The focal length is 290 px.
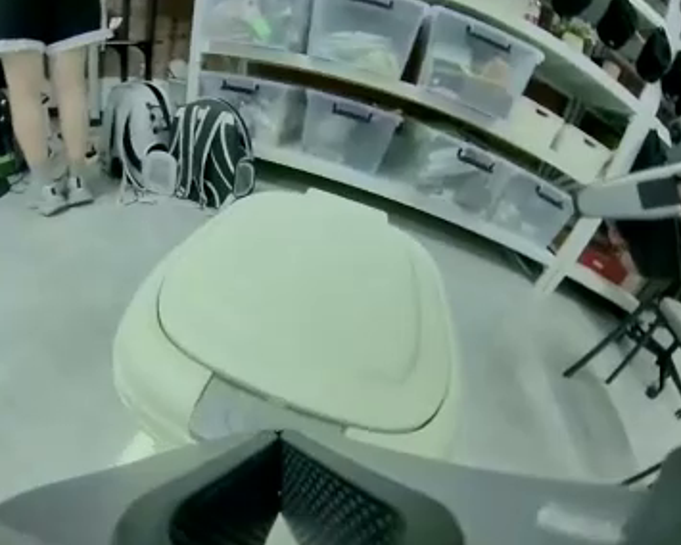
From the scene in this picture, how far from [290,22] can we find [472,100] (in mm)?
720

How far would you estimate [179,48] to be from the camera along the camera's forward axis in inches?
54.25

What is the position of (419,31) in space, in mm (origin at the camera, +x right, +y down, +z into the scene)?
(330, -866, 913)

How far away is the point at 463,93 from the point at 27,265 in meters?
1.536

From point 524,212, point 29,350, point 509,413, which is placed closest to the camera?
point 29,350

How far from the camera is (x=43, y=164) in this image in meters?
0.594

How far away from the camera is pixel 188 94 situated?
3.462ft

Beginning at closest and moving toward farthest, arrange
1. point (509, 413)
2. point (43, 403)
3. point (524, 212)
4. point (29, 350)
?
point (43, 403)
point (29, 350)
point (509, 413)
point (524, 212)

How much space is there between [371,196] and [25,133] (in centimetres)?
144.3

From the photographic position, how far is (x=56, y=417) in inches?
13.18

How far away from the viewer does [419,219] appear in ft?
5.161

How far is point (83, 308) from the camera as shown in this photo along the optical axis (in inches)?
20.17

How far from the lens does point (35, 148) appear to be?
551mm

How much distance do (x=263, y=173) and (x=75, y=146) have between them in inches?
33.80

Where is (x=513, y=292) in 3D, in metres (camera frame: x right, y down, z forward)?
(0.834, 0.090, 1.368)

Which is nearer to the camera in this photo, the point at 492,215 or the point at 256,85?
the point at 256,85

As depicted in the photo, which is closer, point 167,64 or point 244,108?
point 244,108

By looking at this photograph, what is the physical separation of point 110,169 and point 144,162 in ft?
0.748

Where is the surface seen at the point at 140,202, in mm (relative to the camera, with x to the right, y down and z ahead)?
(-718, -271, 884)

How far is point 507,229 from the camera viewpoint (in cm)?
137.1

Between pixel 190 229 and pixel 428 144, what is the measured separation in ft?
3.101

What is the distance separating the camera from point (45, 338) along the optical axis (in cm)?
41.6

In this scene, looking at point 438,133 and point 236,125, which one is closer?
point 236,125
